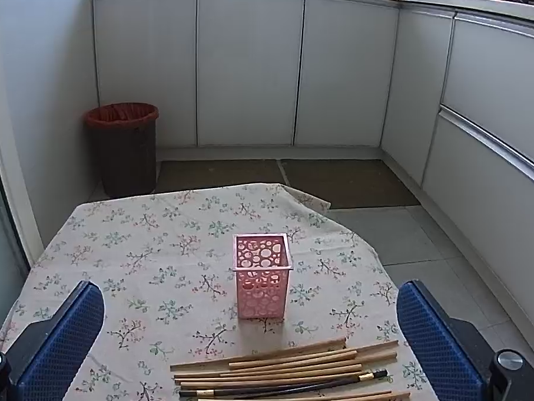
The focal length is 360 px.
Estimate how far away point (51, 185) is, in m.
0.904
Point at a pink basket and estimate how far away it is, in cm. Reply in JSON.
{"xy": [259, 255], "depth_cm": 51.1}
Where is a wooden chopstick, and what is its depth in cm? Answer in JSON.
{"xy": [328, 343], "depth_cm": 44.8}
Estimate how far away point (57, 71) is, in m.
0.916
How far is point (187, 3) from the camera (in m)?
1.183
